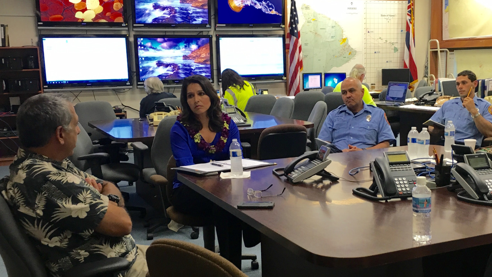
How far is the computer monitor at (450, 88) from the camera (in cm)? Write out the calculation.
Edges: (441, 82), (459, 95)
Real size parallel to the image plane: about 31.4 cm
Size in the image = sqrt((459 - 441)^2 + (95 - 82)^2) = 22 px
Focal length: about 450 px
Depth = focal length * real size / size in the image = 450 * 31.4 / 22 = 642.3 cm
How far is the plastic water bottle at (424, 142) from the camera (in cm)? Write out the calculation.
Edges: (424, 127), (422, 157)
Real size parallel to the image plane: about 18.5 cm
Size in the image = sqrt((424 - 422)^2 + (157 - 127)^2) = 30 px
Depth = focal length * real size / size in the image = 450 * 18.5 / 30 = 277.5 cm
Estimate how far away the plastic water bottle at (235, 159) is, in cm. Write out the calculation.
Edges: (234, 138), (237, 176)
Real size parallel to the image plane: about 20.1 cm
Size in the image = sqrt((237 - 234)^2 + (176 - 138)^2) = 38 px
Depth = focal length * real size / size in the image = 450 * 20.1 / 38 = 238.0 cm
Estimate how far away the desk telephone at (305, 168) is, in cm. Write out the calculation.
Edges: (275, 175), (331, 160)
Real size parallel to the image plane: about 28.7 cm
Size in the image = sqrt((331 - 275)^2 + (175 - 160)^2) = 58 px
Depth = focal length * real size / size in the image = 450 * 28.7 / 58 = 222.7 cm
